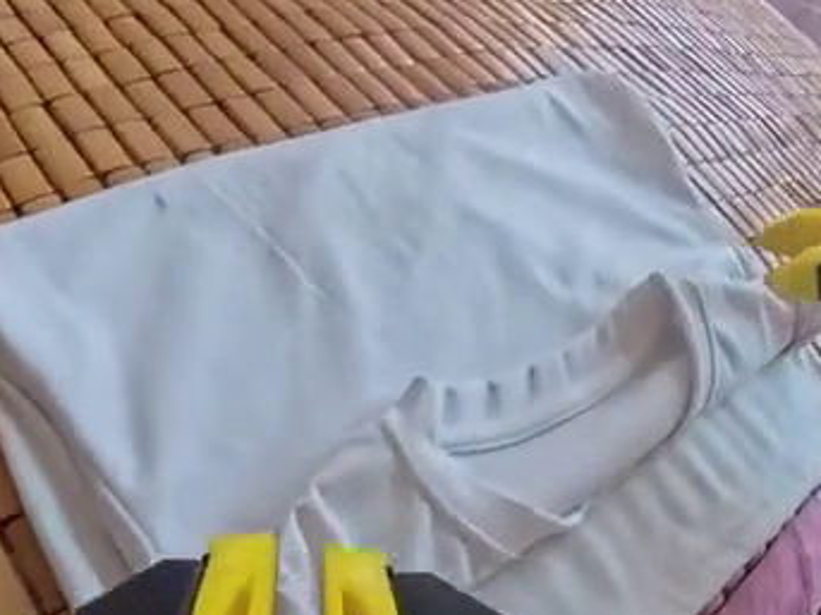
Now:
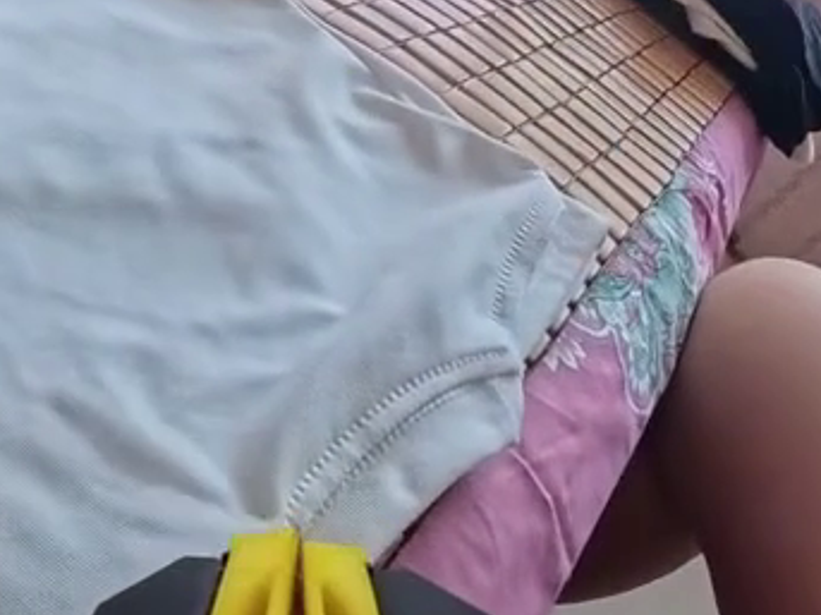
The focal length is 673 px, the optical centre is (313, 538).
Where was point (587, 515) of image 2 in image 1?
[818, 598]
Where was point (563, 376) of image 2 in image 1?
out of view
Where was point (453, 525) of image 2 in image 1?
[762, 576]
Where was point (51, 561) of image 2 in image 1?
[584, 532]
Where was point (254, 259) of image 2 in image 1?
[680, 389]
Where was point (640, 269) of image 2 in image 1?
out of view
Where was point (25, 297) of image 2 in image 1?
[567, 375]
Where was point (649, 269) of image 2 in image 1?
out of view
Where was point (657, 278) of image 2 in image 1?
out of view
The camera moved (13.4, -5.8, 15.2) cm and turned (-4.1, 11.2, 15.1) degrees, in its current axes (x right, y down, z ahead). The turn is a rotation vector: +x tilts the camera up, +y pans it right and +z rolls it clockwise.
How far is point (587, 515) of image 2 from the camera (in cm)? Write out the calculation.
Same point in image 1: (818, 598)
Lens distortion: too large to triangulate
Depth by eye ≈ 28.3 cm
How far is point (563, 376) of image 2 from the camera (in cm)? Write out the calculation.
Same point in image 1: out of view, so can't triangulate
Depth by eye ≈ 27.3 cm
